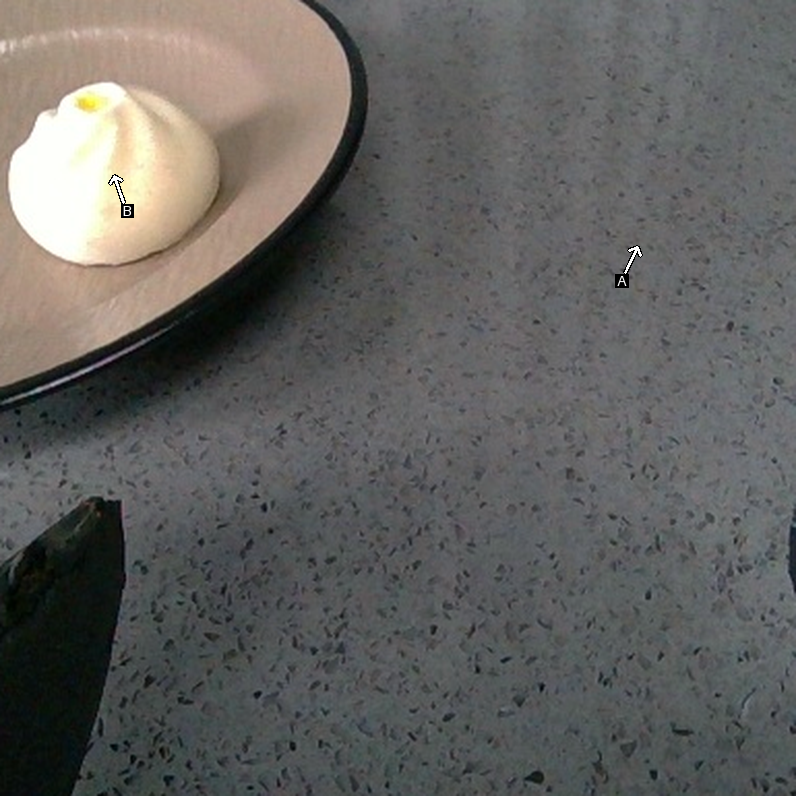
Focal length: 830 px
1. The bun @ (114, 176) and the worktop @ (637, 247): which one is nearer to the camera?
The bun, I think.
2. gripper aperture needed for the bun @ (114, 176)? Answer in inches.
Something like 2.0 inches.
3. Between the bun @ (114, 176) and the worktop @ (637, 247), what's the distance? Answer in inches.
6.0 inches or so.
